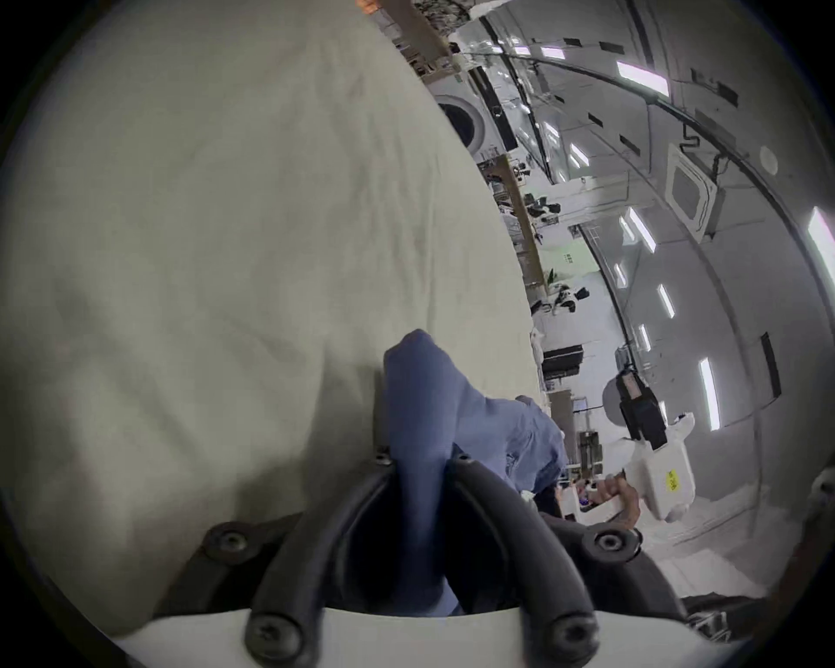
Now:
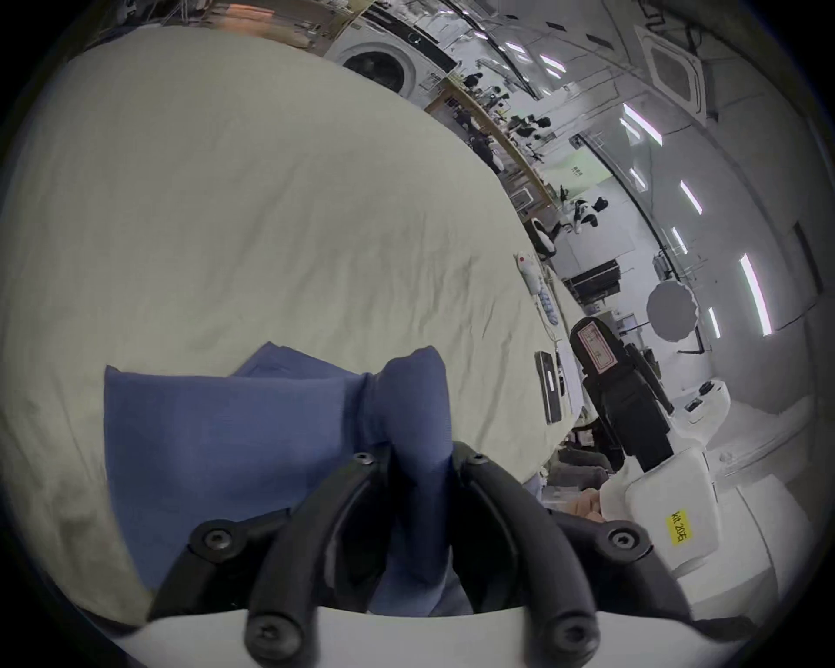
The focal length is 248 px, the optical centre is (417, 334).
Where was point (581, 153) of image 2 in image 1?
[576, 242]
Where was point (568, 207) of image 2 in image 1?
[552, 289]
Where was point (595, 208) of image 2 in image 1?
[577, 295]
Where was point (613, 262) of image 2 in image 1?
[578, 347]
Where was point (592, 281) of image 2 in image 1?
[554, 360]
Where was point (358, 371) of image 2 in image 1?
[496, 396]
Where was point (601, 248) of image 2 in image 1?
[571, 332]
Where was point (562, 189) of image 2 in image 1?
[552, 272]
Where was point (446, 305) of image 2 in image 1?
[513, 363]
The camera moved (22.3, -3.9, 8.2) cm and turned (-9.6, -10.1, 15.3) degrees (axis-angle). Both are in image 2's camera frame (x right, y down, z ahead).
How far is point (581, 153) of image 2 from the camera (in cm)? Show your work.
Same point in image 1: (576, 242)
Lens distortion: too large to triangulate
Estimated depth ≈ 352.0 cm
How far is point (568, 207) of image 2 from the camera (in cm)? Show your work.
Same point in image 1: (552, 289)
Lens distortion: too large to triangulate
Estimated depth ≈ 322.4 cm
